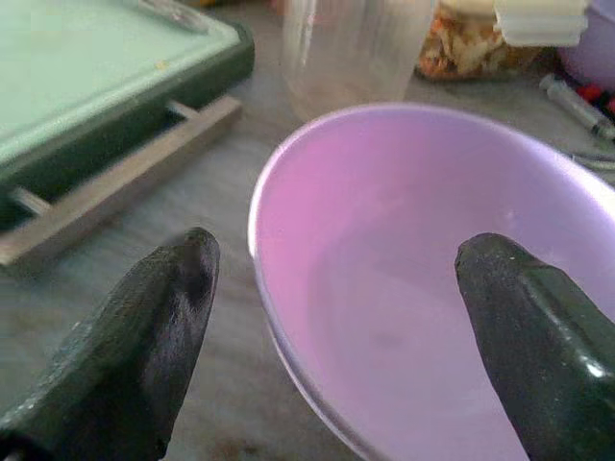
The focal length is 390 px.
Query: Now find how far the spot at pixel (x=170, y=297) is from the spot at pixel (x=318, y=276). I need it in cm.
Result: 8.9 centimeters
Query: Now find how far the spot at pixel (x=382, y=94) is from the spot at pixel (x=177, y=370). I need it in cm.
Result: 20.4 centimeters
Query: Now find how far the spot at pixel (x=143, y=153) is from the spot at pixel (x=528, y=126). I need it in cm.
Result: 26.8 centimeters
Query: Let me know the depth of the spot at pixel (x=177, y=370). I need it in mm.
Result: 73 millimeters
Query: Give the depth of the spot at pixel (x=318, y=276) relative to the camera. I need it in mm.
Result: 154 millimeters
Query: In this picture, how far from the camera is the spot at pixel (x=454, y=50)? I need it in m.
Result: 0.280 meters
